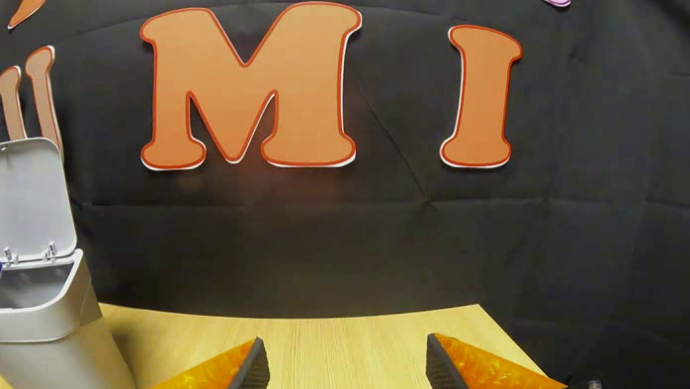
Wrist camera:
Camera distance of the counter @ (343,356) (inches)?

21.2 in

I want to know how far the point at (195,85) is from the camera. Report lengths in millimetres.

432 mm

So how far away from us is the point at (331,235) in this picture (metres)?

0.570 m

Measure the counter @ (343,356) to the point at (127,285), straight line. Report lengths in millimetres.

504 mm

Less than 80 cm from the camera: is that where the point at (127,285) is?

yes

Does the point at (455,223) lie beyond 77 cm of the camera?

no

